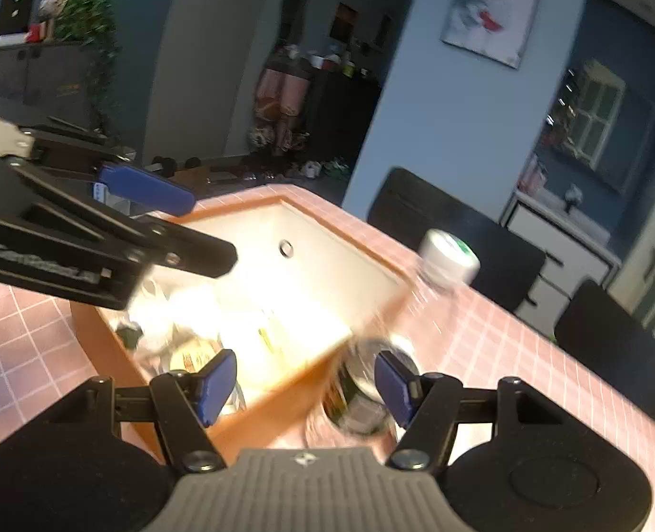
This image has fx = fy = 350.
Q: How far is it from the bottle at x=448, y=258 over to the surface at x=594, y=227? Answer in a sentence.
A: The bottle at x=448, y=258 and the surface at x=594, y=227 are 242 centimeters apart.
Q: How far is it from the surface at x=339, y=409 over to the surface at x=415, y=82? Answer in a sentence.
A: The surface at x=339, y=409 and the surface at x=415, y=82 are 196 centimeters apart.
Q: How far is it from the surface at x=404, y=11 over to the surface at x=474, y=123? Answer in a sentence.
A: The surface at x=404, y=11 and the surface at x=474, y=123 are 289 centimeters apart.
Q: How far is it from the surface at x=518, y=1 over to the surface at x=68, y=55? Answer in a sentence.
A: The surface at x=518, y=1 and the surface at x=68, y=55 are 221 centimeters apart.
